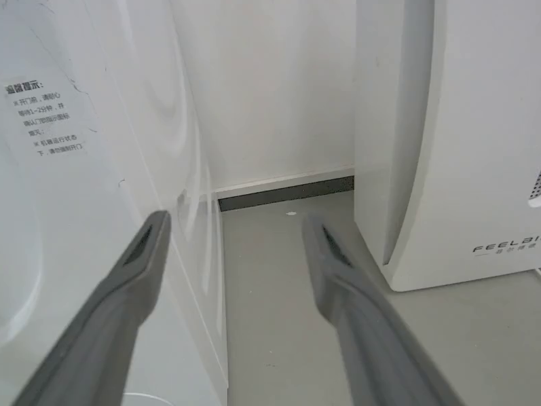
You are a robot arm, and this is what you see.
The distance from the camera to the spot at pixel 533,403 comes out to 0.465 m.
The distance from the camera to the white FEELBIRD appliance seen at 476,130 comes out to 0.424 m.
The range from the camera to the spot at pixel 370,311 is 0.079 m.
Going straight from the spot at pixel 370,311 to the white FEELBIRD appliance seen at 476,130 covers 0.425 m.
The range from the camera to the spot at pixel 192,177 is 0.512 m.
